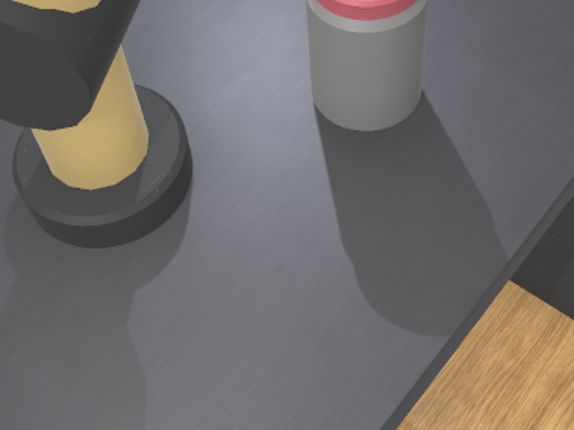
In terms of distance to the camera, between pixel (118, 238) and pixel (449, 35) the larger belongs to pixel (449, 35).
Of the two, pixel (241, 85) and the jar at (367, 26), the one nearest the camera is the jar at (367, 26).
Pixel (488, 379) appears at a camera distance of 131 centimetres.
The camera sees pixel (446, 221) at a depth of 55 centimetres.
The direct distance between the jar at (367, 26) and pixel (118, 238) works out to 20 centimetres.
